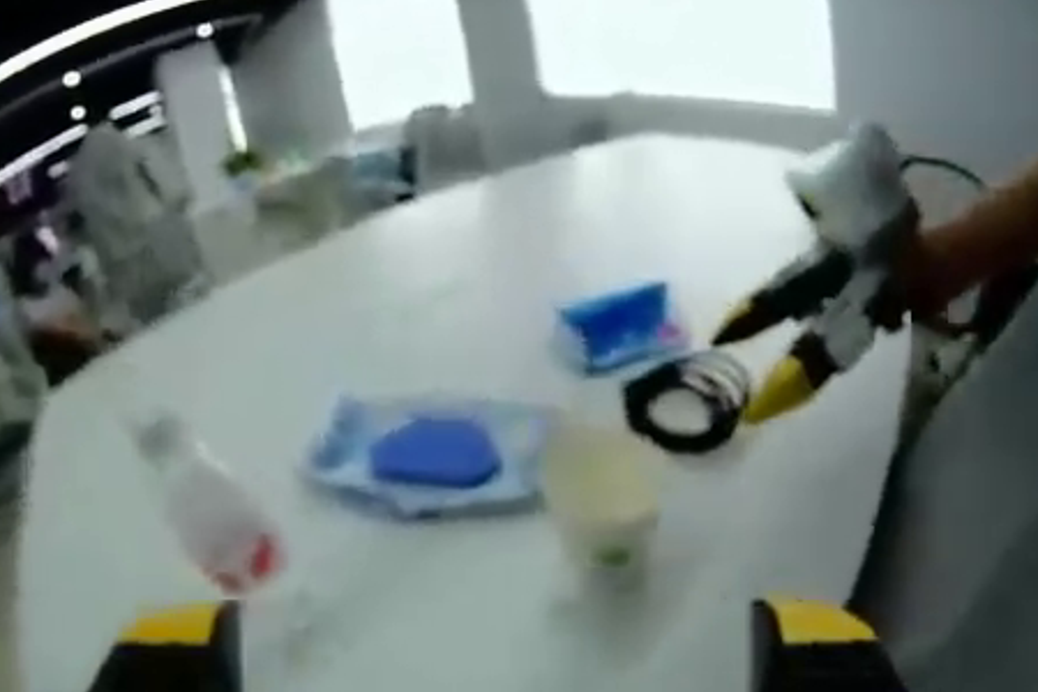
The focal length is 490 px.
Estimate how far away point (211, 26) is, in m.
3.367
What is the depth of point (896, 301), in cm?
22.4
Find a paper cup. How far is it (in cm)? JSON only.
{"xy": [598, 471], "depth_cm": 27.3}
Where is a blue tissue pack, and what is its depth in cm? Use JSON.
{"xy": [610, 333], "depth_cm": 50.2}
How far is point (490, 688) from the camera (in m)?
0.247
